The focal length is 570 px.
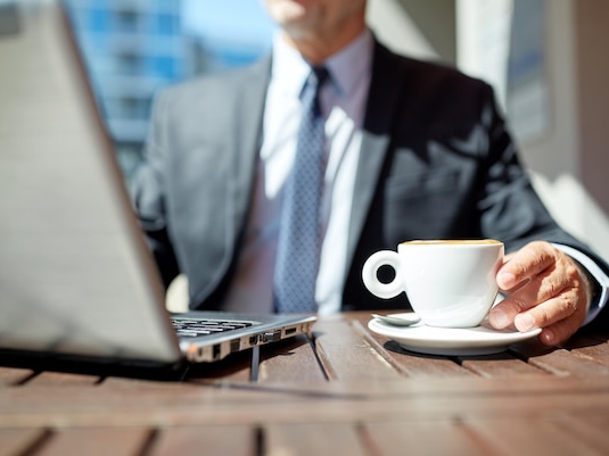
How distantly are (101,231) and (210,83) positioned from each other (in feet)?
3.78

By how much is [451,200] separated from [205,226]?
0.55m

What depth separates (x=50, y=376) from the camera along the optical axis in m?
0.46

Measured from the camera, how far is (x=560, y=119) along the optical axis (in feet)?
7.95

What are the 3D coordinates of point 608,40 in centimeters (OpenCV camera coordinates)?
(124, -77, 232)

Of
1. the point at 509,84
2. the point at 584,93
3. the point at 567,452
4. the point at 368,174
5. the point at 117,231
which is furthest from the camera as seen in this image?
the point at 509,84

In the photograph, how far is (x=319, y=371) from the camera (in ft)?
1.57

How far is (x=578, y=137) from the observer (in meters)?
2.31

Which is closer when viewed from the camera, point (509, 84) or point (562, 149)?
point (562, 149)

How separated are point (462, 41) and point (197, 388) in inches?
118

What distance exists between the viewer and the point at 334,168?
51.6 inches

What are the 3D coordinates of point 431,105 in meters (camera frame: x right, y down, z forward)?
(0.30, -0.29, 1.32)

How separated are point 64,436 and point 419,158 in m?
1.06

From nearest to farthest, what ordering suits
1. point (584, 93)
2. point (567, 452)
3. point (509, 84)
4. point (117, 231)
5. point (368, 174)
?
point (567, 452) < point (117, 231) < point (368, 174) < point (584, 93) < point (509, 84)

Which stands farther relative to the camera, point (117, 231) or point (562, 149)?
point (562, 149)

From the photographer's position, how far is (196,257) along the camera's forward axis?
1.29m

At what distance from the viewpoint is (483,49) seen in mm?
3073

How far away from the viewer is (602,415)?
1.14 ft

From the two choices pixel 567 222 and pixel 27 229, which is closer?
pixel 27 229

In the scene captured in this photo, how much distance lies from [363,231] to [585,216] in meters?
1.53

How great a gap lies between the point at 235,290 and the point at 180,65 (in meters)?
29.9

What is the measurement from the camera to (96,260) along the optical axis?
0.36 meters

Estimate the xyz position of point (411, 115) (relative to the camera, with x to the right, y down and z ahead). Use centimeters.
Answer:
(25, -26, 130)
